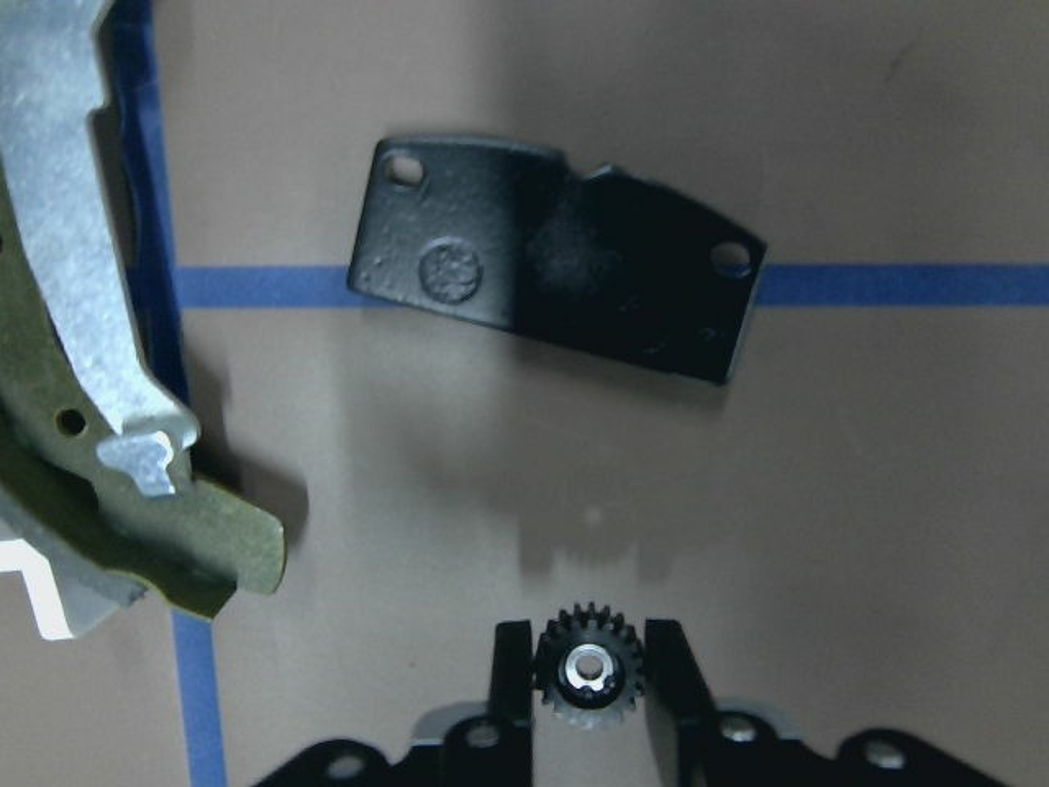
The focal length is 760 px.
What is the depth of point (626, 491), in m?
0.19
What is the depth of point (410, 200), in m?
0.17
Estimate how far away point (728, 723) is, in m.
0.11
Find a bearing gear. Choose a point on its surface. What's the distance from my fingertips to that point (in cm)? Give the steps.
Where the fingertips would meet: pixel (587, 669), depth: about 16.0 cm
Bearing gear: pixel (587, 655), depth: about 14.7 cm
Ahead = object depth - fingertip depth = 14.7 - 16.0 = -1.3 cm
Right of the fingertips: about -0.1 cm
Down from the fingertips: about -0.7 cm
Straight-line distance = sqrt(ahead^2 + right^2 + down^2) = sqrt((-1.3)^2 + (-0.1)^2 + (-0.7)^2) = 1.5 cm
